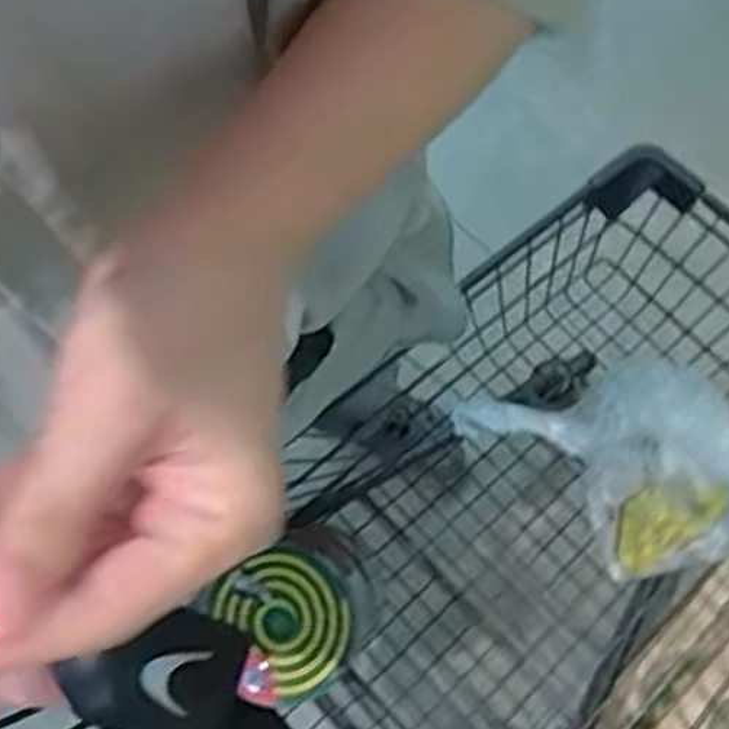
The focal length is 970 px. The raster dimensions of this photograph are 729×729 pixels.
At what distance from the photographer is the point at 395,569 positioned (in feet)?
3.60

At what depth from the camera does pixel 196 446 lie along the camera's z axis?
24.8 cm

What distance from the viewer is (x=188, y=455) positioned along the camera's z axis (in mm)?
247

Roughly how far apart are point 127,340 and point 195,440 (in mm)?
31

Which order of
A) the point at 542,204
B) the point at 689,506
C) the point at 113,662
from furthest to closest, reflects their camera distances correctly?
the point at 542,204, the point at 689,506, the point at 113,662

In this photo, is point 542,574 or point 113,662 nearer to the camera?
point 113,662

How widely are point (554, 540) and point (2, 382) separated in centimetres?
80.4

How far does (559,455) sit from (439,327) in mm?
458

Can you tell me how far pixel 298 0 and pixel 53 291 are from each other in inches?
5.53

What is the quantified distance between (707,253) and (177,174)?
2.288ft

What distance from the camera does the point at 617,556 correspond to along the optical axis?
1.05m

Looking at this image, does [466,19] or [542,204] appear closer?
[466,19]

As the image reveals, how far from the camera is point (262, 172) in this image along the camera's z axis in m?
0.37

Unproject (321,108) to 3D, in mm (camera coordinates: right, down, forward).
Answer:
(-16, -97, 363)

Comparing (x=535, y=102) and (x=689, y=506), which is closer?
(x=689, y=506)

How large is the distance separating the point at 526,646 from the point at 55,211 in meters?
0.87

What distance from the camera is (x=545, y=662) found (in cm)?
105.4

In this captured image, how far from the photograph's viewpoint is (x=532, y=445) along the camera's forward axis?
1.08 metres

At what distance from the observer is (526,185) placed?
167.1 cm

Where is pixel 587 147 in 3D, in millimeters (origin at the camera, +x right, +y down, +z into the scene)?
(395, -384, 1695)

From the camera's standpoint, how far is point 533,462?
3.553 ft

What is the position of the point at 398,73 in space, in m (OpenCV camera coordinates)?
(0.012, -0.106, 0.350)

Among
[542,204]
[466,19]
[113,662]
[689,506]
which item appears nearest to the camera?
[466,19]
